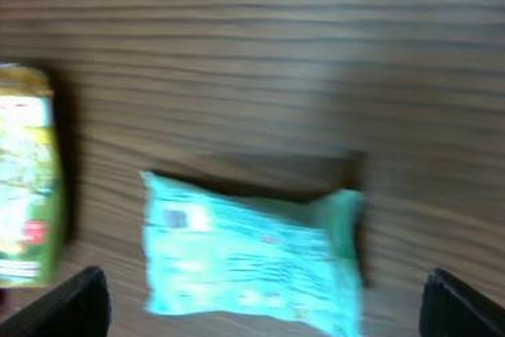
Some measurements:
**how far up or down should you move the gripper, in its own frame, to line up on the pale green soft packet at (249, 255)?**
8.8 cm down

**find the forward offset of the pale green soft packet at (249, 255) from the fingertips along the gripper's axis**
~11.5 cm

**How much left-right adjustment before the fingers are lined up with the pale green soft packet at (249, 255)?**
0.8 cm left

